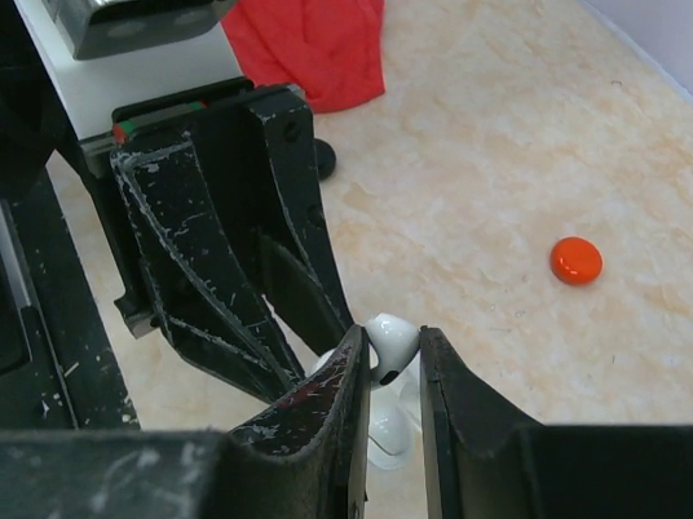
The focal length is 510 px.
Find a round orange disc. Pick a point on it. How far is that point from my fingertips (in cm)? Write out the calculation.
Where the fingertips would meet: pixel (400, 337), depth ~ 14.9 cm
Round orange disc: pixel (575, 258), depth ~ 47.3 cm
Forward = object depth - fingertip depth = 47.3 - 14.9 = 32.4 cm
Right of the fingertips ~ 15.5 cm
Down from the fingertips ~ -3.0 cm
Straight-line distance = sqrt(forward**2 + right**2 + down**2) = sqrt(32.4**2 + 15.5**2 + (-3.0)**2) = 36.0 cm
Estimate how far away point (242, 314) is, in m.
0.17
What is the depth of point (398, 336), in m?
0.14
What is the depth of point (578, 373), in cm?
43.5
